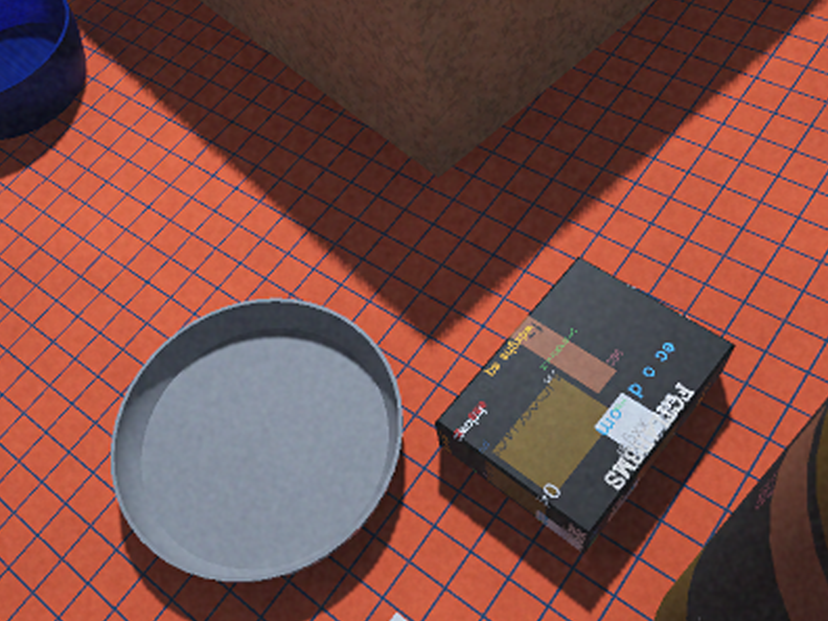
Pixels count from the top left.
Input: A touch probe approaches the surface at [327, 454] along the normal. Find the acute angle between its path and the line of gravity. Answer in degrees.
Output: 0 degrees.
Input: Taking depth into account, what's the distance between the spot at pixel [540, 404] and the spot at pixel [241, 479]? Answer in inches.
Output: 3.3 in.
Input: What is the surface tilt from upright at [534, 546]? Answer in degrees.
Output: 90 degrees.
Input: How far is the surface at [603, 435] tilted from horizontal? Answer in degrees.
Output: 0 degrees.
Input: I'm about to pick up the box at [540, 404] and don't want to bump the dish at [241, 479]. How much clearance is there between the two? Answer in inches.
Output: 0.3 in.
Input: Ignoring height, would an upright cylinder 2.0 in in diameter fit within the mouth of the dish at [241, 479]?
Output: Yes.
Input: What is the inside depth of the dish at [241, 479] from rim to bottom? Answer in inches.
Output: 0.4 in.
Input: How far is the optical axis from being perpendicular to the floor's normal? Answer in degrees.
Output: 59 degrees.
